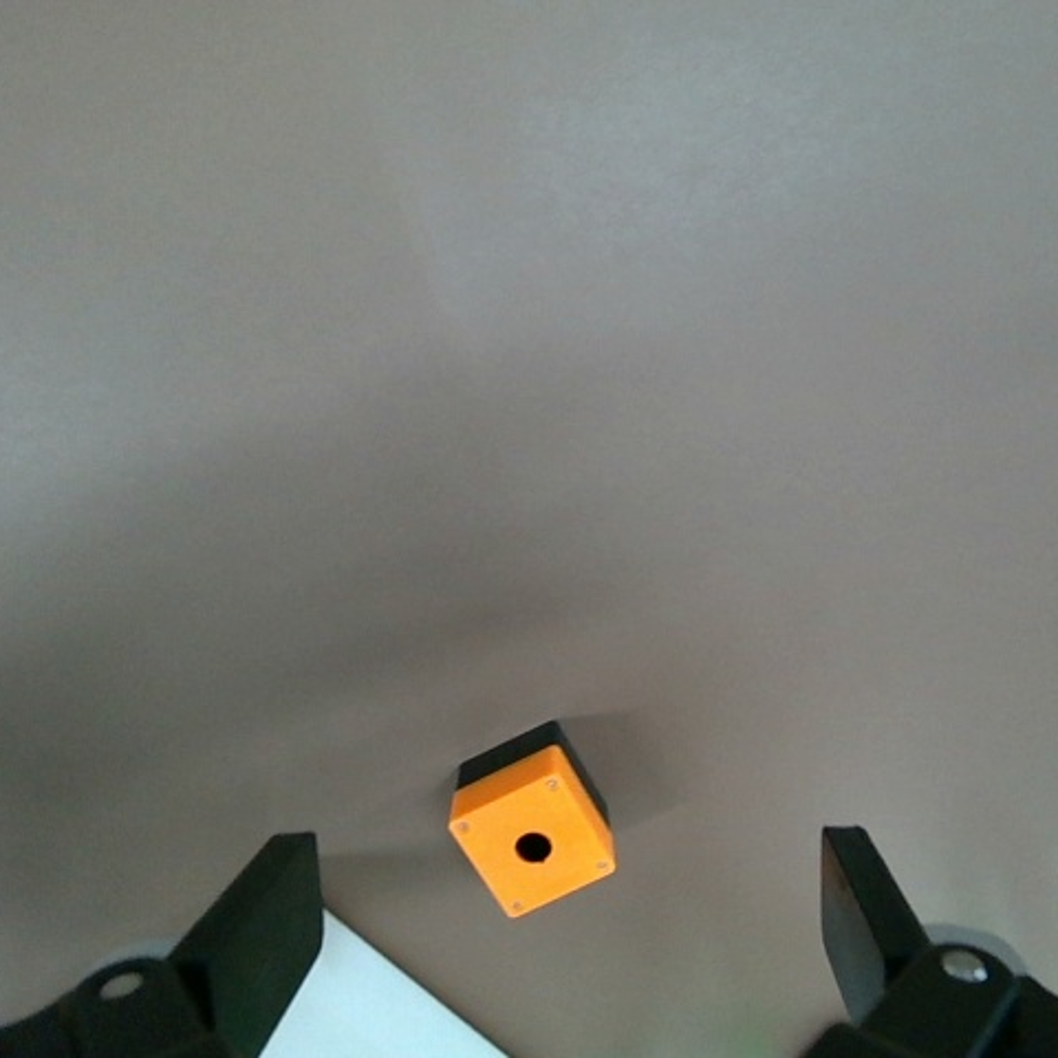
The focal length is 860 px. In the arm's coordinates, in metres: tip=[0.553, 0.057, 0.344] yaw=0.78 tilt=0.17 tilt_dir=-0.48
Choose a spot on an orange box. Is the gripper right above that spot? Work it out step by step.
Orange box: at (530, 825)
Spot straight below the gripper: (569, 468)
Gap right in the image ≈ -0.028 m
Gap up in the image ≈ -0.199 m
Image right, in the arm's axes = (cos(yaw), sin(yaw)) = (cos(0.78), sin(0.78)) = (0.711, 0.703)
Image up, in the arm's axes = (-sin(yaw), cos(yaw)) = (-0.703, 0.711)
Move = gap right × image right + gap up × image up = -0.028 × (0.711, 0.703) + (-0.199) × (-0.703, 0.711) = (0.120, -0.161) m
New position = tip + move = (0.553, 0.057) + (0.120, -0.161) = (0.673, -0.104) m
Length of the move = √(0.120² + (-0.161)²) = 0.201 m
Lined up (within 0.02 m)? 0.201 ≥ 0.02, so no
